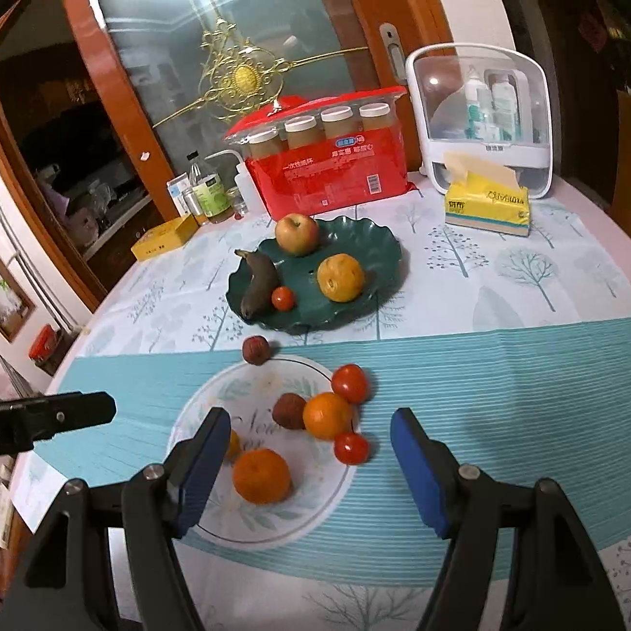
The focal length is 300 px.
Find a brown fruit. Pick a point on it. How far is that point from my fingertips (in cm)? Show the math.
Where the fingertips would meet: at (312, 415), depth ≈ 12.9 cm
Brown fruit: at (289, 408), depth ≈ 24.6 cm
Forward = object depth − fingertip depth = 24.6 − 12.9 = 11.7 cm
Right of the fingertips ≈ -1.9 cm
Down from the fingertips ≈ 2.6 cm
Distance = √(forward² + right² + down²) = √(11.7² + (-1.9)² + 2.6²) = 12.1 cm
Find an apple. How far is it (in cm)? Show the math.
Location: (297, 233)
Edges: (275, 234), (319, 234)
Apparent size = 319 − 275 = 44 px
Real size ≈ 6.4 cm
Depth = focal length × real size ÷ apparent size = 300 × 6.4 ÷ 44 = 43.6 cm
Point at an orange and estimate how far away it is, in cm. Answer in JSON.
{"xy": [261, 474], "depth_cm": 20.2}
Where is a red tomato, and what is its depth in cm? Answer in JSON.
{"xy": [351, 448], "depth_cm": 21.0}
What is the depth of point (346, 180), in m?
0.487
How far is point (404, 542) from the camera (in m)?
0.167
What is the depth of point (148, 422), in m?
0.313
